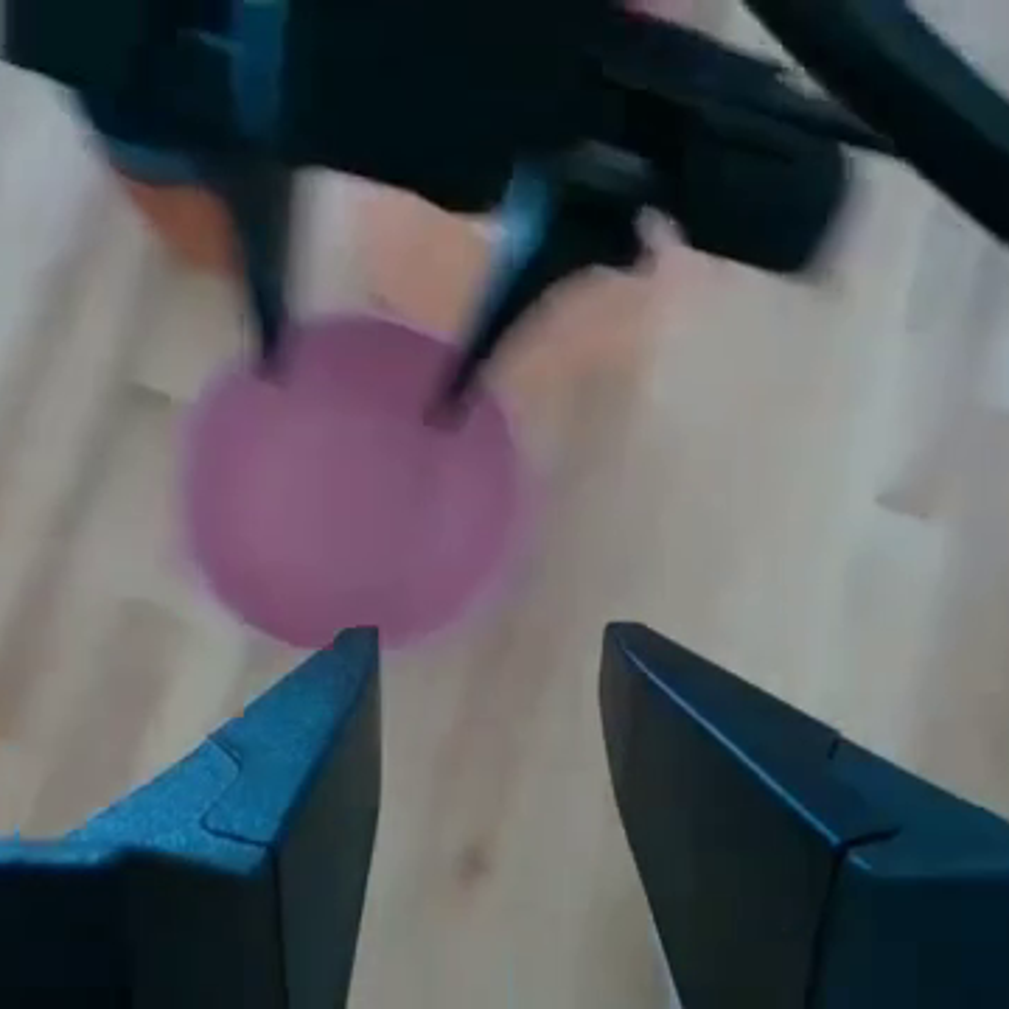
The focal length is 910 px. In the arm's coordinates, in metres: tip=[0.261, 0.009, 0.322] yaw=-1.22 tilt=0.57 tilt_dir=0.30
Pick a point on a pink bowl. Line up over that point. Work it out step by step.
Pink bowl: at (343, 483)
Going straight down, the gripper lands at: (388, 704)
Error right in the picture ≈ -0.022 m
Error up in the picture ≈ 0.105 m
Picture right, in the arm's axes = (cos(yaw), sin(yaw)) = (cos(-1.22), sin(-1.22)) = (0.344, -0.939)
Picture up, in the arm's axes = (-sin(yaw), cos(yaw)) = (0.939, 0.344)
Move = error right · picture right + error up · picture up = -0.022 · (0.344, -0.939) + 0.105 · (0.939, 0.344) = (0.091, 0.057) m
Target = tip + move = (0.261, 0.009) + (0.091, 0.057) = (0.352, 0.066) m
Length of the move = √(0.091² + 0.057²) = 0.107 m
Lined up before the move (within 0.02 m)? 0.107 ≥ 0.02, so no
